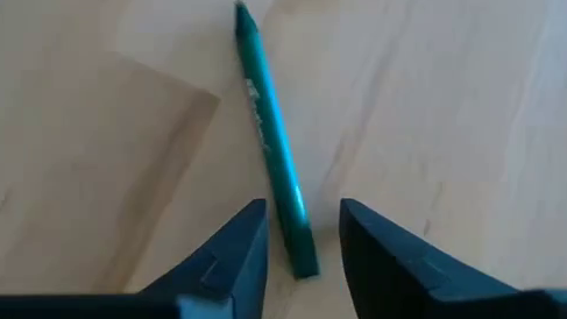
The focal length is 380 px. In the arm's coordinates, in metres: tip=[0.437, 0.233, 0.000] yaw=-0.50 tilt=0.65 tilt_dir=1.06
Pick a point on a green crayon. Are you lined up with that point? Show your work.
Green crayon: pixel (271, 137)
Spot straight below the gripper: (309, 213)
Gap right in the picture ≈ -0.012 m
Gap up in the picture ≈ 0.021 m
Picture right, in the arm's axes = (cos(yaw), sin(yaw)) = (cos(-0.50), sin(-0.50)) = (0.878, -0.479)
Picture up, in the arm's axes = (-sin(yaw), cos(yaw)) = (0.479, 0.878)
Move = gap right × picture right + gap up × picture up = -0.012 × (0.878, -0.479) + 0.021 × (0.479, 0.878) = (0.000, 0.024) m
Target = tip + move = (0.437, 0.233) + (0.000, 0.024) = (0.437, 0.257) m
Length of the move = √(0.000² + 0.024²) = 0.024 m
Lined up (within 0.02 m)? 0.024 ≥ 0.02, so no
